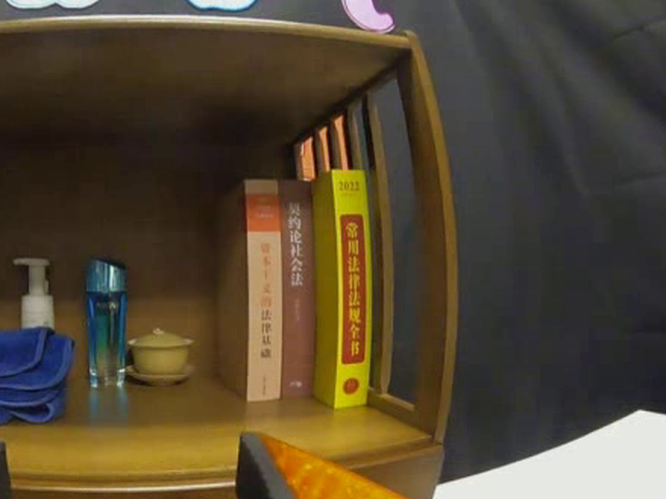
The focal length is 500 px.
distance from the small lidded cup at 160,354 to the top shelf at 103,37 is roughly forty-three centimetres
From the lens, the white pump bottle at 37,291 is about fifty-seven centimetres away.
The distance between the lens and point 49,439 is thirty-five centimetres.
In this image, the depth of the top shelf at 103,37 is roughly thirty-six centimetres.
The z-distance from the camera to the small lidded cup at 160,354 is fifty-nine centimetres.
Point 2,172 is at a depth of fifty-nine centimetres.
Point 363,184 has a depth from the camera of fifty-five centimetres.
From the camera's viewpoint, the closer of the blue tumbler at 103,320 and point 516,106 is the blue tumbler at 103,320.
